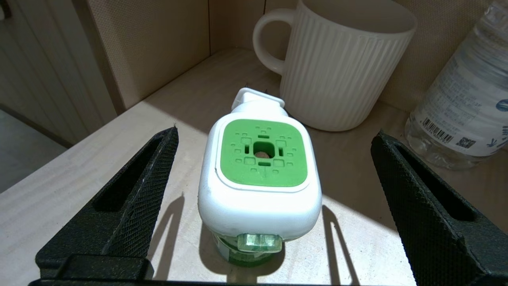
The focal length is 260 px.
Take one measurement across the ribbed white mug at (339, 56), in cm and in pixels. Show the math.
True span ≈ 11.3 cm
Opposite edges: (264, 14), (386, 83)
Span in the image = √((386 - 264)² + (83 - 14)²) = 140 px
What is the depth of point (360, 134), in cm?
23.5
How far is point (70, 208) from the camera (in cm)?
16.1
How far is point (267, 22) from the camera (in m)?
0.218
